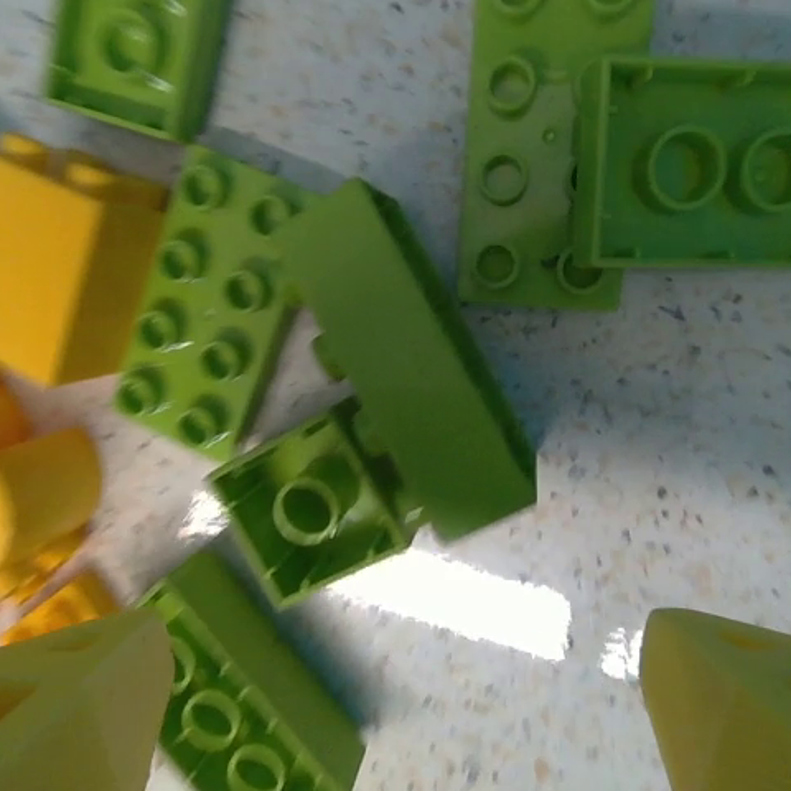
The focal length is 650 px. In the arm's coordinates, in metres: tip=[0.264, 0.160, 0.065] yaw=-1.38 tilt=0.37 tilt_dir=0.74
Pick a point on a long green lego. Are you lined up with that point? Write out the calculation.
Long green lego: pixel (781, 165)
Where the gripper would land: (451, 520)
Offset right in the image ≈ 0.057 m
Offset up in the image ≈ 0.070 m
Image right, in the arm's axes = (cos(yaw), sin(yaw)) = (cos(-1.38), sin(-1.38)) = (0.190, -0.982)
Image up, in the arm's axes = (-sin(yaw), cos(yaw)) = (0.982, 0.190)
Move = offset right × image right + offset up × image up = 0.057 × (0.190, -0.982) + 0.070 × (0.982, 0.190) = (0.080, -0.043) m
Target = tip + move = (0.264, 0.160) + (0.080, -0.043) = (0.344, 0.117) m
Distance to move = √(0.080² + (-0.043)²) = 0.091 m
Lined up (within 0.02 m)? 0.091 ≥ 0.02, so no
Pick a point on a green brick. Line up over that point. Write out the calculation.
Green brick: pixel (251, 720)
Where the gripper would land: (451, 520)
Offset right in the image ≈ -0.043 m
Offset up in the image ≈ -0.044 m
Image right, in the arm's axes = (cos(yaw), sin(yaw)) = (cos(-1.38), sin(-1.38)) = (0.190, -0.982)
Image up, in the arm's axes = (-sin(yaw), cos(yaw)) = (0.982, 0.190)
Move = offset right × image right + offset up × image up = -0.043 × (0.190, -0.982) + (-0.044) × (0.982, 0.190) = (-0.051, 0.034) m
Target = tip + move = (0.264, 0.160) + (-0.051, 0.034) = (0.213, 0.194) m
Distance to move = √((-0.051)² + 0.034²) = 0.061 m
Lined up to begin with (within 0.02 m)? 0.061 ≥ 0.02, so no
